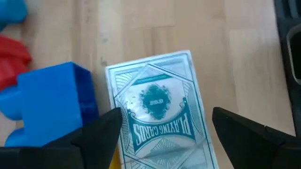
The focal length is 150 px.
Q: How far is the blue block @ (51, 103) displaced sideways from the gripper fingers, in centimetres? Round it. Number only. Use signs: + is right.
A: -7
